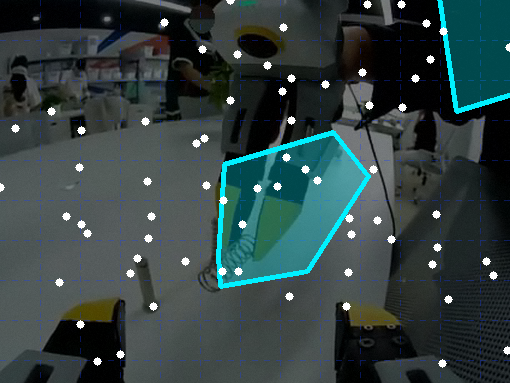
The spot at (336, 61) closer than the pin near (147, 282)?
Yep.
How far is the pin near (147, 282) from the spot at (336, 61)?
21.9 centimeters
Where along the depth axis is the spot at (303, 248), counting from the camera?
The depth is 32.8 centimeters.
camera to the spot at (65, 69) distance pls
Depth: 359.7 centimeters.
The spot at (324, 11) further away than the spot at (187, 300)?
Nope.
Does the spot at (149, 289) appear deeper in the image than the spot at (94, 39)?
Nope.
